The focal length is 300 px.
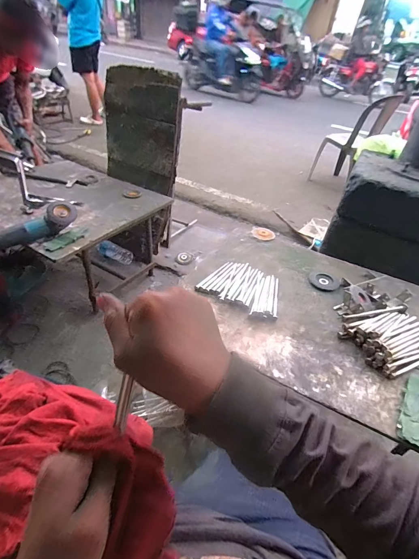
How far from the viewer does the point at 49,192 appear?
1347 mm

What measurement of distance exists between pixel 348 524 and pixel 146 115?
1565 millimetres

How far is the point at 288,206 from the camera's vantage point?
2483 millimetres

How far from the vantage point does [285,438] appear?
0.214 metres

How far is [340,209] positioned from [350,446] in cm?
100.9

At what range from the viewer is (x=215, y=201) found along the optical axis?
2500mm

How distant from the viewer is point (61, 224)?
3.499 feet

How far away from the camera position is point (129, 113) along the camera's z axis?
1.441 metres

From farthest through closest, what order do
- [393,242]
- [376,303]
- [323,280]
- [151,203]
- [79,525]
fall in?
[151,203], [393,242], [323,280], [376,303], [79,525]

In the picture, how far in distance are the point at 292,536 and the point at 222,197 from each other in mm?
2367

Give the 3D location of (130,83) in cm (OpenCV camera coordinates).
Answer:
(-35.8, -88.8, 137.0)

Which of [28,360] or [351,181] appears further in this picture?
[28,360]

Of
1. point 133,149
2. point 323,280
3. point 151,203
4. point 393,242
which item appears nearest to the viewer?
point 323,280

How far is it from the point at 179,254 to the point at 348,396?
1.174 m

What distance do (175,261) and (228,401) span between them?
147.7cm

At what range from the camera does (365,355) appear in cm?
76.0

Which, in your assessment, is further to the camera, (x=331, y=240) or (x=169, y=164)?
(x=169, y=164)

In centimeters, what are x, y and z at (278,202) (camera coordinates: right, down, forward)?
(60.0, -67.4, 263.6)

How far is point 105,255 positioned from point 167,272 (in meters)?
0.358

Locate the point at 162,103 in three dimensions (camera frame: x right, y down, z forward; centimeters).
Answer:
(-20.8, -78.2, 133.9)

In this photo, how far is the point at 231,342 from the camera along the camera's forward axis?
769mm

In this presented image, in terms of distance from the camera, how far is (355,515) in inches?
8.50
